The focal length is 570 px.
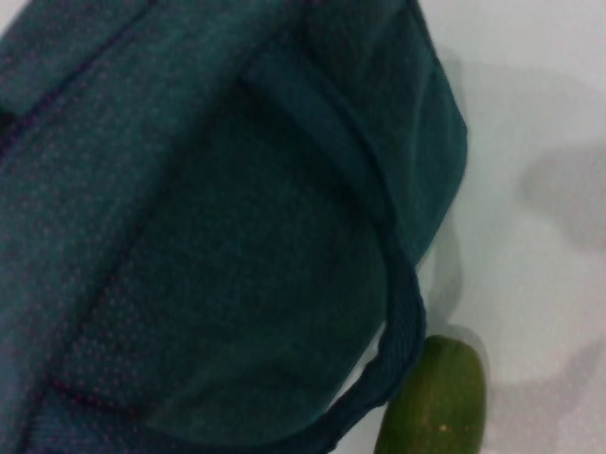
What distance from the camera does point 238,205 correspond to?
0.611 ft

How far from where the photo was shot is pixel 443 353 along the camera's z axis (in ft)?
0.979

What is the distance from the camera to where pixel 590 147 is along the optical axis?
30.1 centimetres

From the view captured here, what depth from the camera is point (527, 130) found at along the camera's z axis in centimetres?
31.6

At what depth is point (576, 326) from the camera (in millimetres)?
300

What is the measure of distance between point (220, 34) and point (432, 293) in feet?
0.690

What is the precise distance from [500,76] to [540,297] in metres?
0.125

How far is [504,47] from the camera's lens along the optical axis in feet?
1.069

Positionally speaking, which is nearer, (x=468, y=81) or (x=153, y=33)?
(x=153, y=33)

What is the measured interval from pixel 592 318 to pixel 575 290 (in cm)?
1.6

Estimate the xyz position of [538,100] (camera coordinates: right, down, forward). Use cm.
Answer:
(12.5, -7.0, 31.4)

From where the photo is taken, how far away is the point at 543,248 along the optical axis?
309 mm

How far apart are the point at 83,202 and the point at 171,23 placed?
0.061 meters

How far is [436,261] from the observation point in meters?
0.332

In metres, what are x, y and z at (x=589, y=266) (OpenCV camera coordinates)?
(0.145, 0.019, 0.299)

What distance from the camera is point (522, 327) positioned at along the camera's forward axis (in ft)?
1.022

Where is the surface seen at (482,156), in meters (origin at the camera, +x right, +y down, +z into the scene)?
(0.098, -0.041, 0.324)

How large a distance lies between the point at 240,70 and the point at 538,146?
201 millimetres

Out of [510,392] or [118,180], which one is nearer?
[118,180]

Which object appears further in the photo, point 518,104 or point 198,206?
point 518,104

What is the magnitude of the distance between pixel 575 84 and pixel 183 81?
8.94 inches
